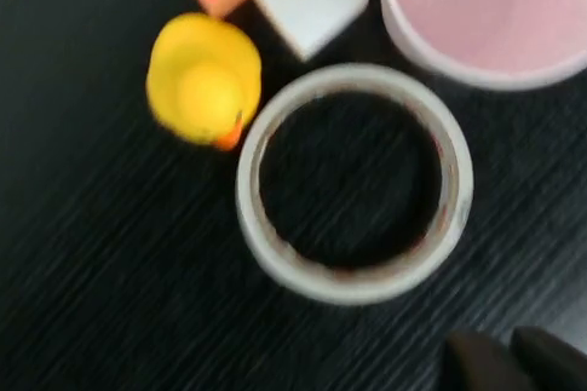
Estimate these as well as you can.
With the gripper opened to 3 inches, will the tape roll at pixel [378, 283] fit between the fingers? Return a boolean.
False
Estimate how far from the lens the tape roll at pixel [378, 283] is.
307 millimetres
